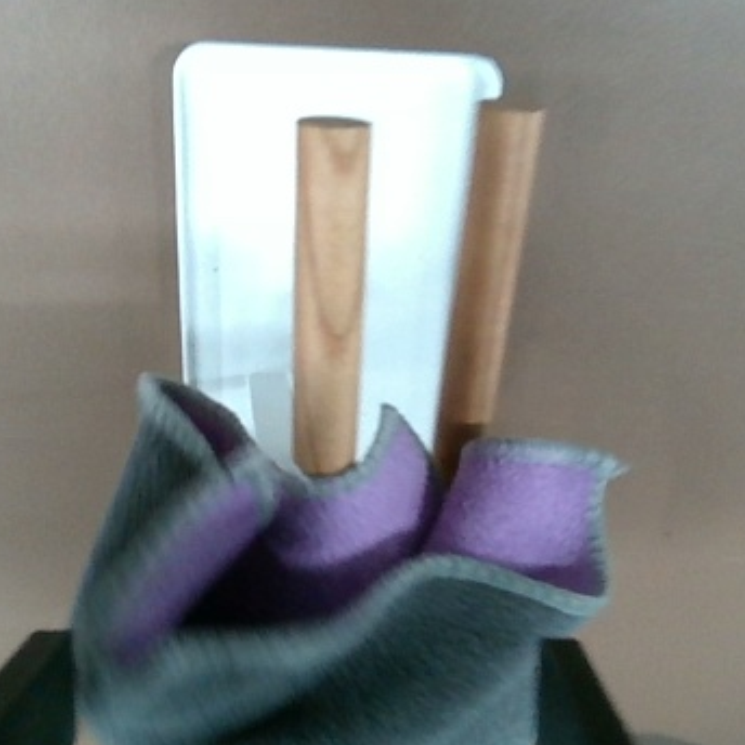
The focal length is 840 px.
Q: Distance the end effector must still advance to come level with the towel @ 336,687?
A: Estimated 2.3 centimeters.
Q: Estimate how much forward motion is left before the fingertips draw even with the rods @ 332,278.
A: 1.3 centimeters or so.
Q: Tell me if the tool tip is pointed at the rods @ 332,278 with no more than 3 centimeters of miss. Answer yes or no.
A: no
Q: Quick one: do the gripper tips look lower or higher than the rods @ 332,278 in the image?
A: In the image, the gripper tips appear lower than the rods @ 332,278.
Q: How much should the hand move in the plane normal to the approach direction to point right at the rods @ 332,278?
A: Move 0.4 centimeters to the right and 8.1 centimeters up.
